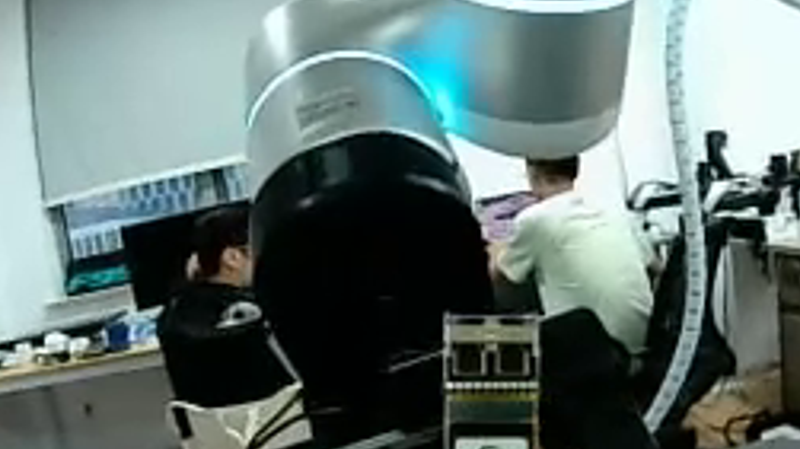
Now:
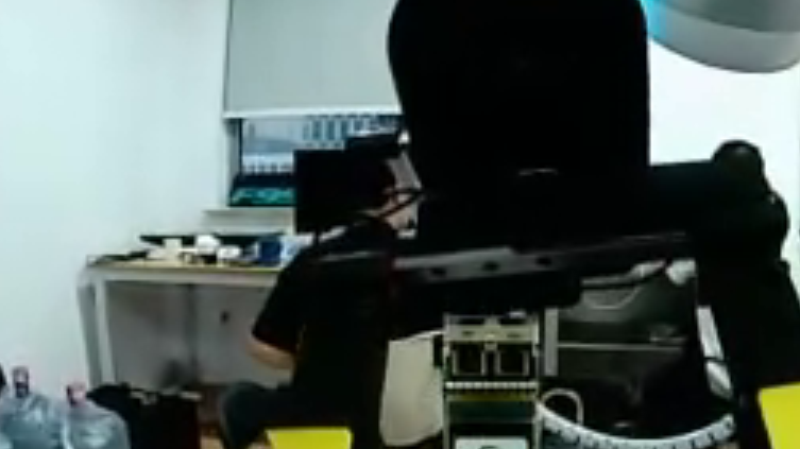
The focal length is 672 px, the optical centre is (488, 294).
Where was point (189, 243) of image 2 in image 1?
[39, 344]
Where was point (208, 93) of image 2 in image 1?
[25, 185]
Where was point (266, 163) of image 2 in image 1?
[94, 243]
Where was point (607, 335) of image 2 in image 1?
hidden
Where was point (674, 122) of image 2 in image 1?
hidden
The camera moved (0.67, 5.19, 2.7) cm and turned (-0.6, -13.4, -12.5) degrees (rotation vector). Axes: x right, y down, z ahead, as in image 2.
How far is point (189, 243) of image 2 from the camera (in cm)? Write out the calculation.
Match in image 1: (39, 344)
Lens distortion: too large to triangulate
Depth by eye ≈ 264.9 cm
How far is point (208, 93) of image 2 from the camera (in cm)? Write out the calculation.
Match in image 1: (25, 185)
Lens distortion: too large to triangulate
Depth by eye ≈ 314.7 cm
